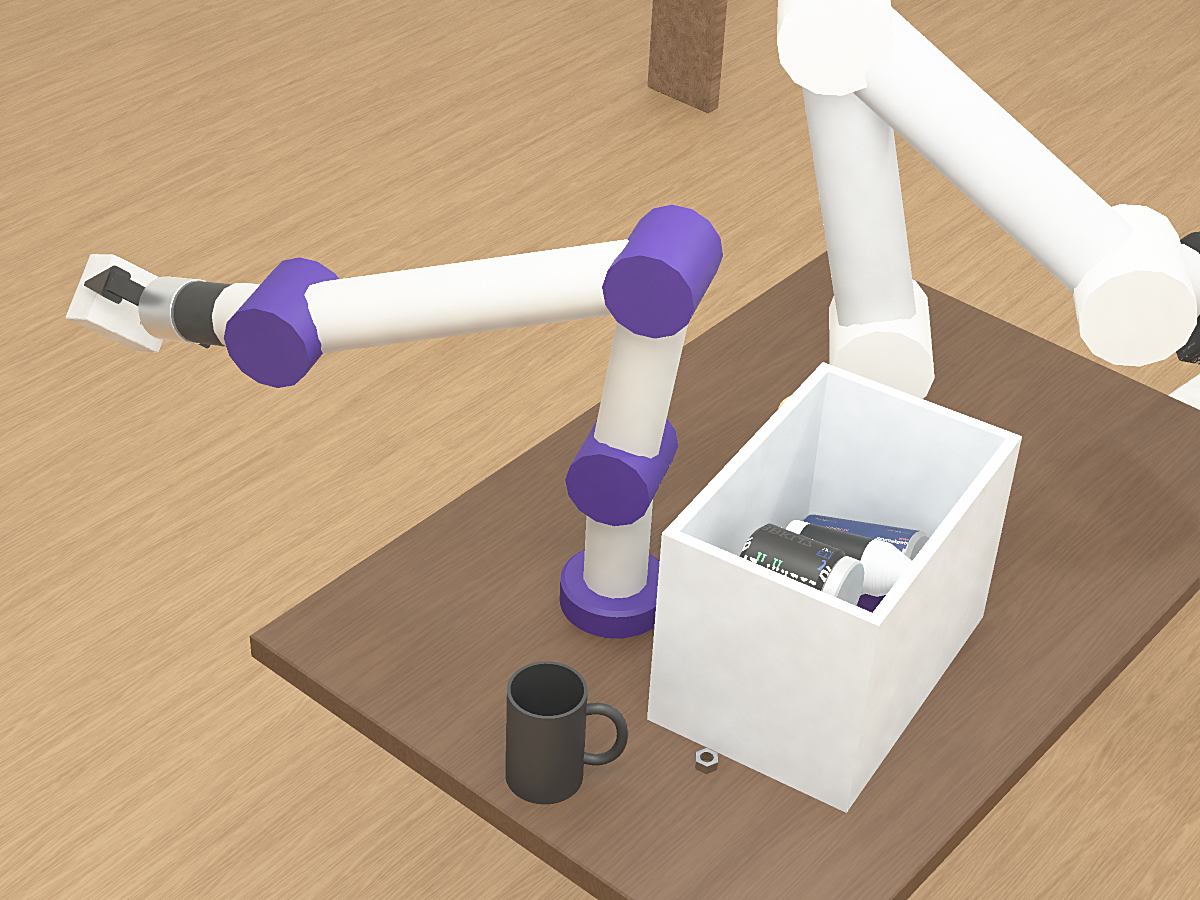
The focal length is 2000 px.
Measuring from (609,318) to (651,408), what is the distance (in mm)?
1883

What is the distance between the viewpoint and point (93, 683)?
283.4cm

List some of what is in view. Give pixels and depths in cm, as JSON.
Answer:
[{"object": "mug", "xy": [552, 741], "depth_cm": 167.1}]

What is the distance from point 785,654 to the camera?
1664 millimetres

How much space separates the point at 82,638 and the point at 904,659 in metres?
1.570

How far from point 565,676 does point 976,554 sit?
15.55 inches

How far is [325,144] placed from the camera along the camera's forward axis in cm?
406.4

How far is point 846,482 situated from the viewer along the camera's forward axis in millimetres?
1921

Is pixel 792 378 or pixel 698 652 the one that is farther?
pixel 792 378

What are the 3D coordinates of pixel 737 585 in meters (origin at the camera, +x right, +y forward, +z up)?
(0.114, 1.652, -0.112)

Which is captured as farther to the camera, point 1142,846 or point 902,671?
point 1142,846

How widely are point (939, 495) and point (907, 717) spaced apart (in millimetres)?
213

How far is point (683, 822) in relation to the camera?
170.9 cm

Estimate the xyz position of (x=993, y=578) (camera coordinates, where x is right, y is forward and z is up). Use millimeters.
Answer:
(389, 1975, -127)

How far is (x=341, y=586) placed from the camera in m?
1.927

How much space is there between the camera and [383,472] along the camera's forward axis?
3.236 m

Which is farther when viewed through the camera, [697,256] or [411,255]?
[411,255]

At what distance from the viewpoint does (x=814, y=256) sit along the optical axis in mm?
3805
